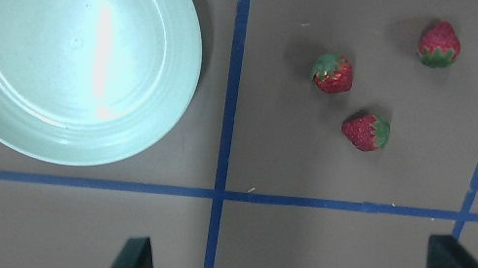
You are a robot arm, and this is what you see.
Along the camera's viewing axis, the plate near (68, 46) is 35.7 centimetres out.
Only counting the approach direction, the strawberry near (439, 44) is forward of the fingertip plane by 21.5 centimetres.
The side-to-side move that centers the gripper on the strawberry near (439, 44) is 12.6 centimetres right.
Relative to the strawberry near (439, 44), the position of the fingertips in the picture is lower.
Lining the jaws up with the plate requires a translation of 16.3 centimetres left and 6.6 centimetres up.
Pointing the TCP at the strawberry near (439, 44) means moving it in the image up.
